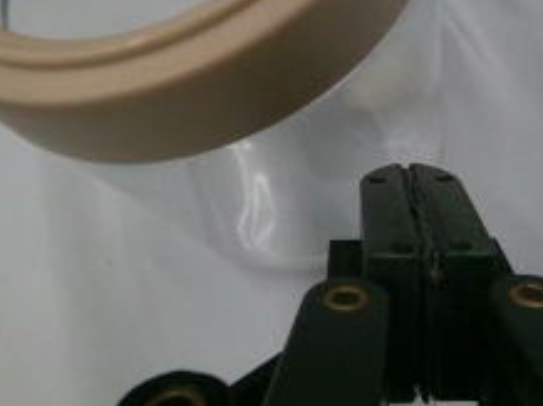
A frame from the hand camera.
1. If I'm looking through this camera, how far away is the surface at x=412, y=266?
75 mm
2. Tell me the distance between the camera and the surface at x=264, y=181.
156 mm
3. Length of the straight line joining the surface at x=92, y=206 and the surface at x=333, y=147?
76 mm
4. Please report the distance between the lens and the surface at x=286, y=169.
155 mm
